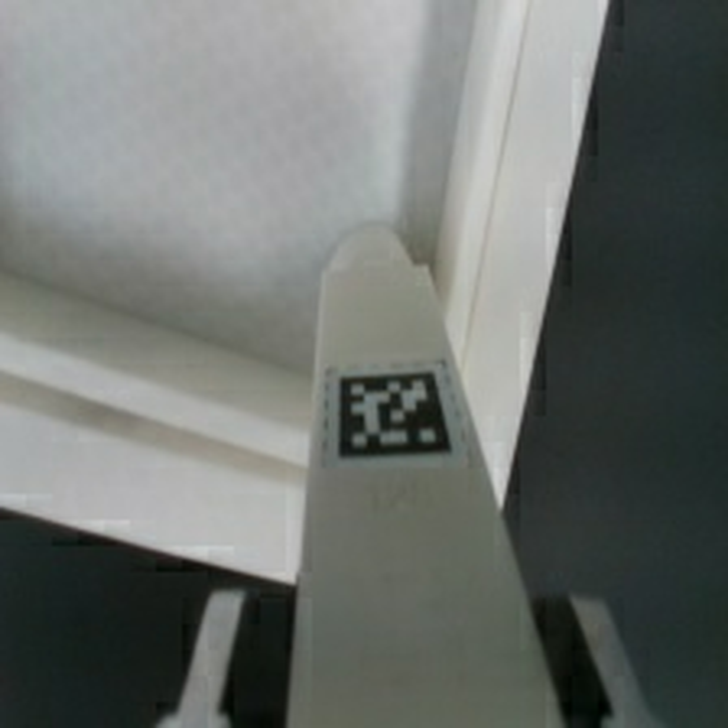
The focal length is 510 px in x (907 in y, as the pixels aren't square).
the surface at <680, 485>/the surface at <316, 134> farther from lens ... surface at <680, 485>
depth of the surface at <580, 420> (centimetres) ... 19.8
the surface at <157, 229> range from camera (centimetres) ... 17.0
